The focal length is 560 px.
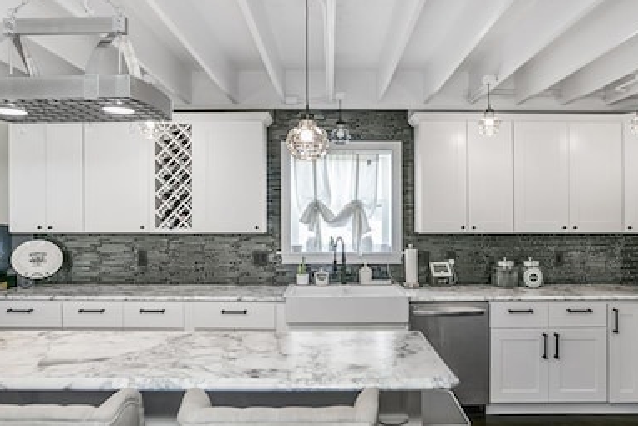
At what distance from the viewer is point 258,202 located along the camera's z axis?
177 inches

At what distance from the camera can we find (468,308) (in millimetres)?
4114

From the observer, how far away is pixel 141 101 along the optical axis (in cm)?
184

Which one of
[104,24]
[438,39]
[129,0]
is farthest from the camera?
[438,39]

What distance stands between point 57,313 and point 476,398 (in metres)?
3.18

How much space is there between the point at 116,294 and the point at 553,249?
11.8 feet

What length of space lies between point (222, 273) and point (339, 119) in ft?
5.42

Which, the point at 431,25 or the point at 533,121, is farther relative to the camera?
the point at 533,121

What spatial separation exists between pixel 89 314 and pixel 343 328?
1893 millimetres

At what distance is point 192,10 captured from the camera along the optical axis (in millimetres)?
3124

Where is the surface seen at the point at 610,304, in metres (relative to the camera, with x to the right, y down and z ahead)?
(2.17, 0.68, 4.09)

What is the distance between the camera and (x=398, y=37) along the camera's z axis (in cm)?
310

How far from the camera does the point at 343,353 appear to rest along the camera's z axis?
2.17m

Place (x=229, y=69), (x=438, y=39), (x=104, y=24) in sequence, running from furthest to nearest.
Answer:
(x=229, y=69) → (x=438, y=39) → (x=104, y=24)

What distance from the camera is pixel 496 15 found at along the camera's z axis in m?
2.62

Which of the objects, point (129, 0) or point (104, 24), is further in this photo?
point (129, 0)

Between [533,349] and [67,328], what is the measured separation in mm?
3472

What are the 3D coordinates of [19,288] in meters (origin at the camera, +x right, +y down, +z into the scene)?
(-2.48, 0.62, 4.73)

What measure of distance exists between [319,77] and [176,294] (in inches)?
81.7

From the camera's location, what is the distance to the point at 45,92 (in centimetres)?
179

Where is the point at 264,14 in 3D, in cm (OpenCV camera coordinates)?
(-31, -114, 322)

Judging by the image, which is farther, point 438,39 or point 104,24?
point 438,39

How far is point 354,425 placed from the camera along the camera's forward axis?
1500 millimetres
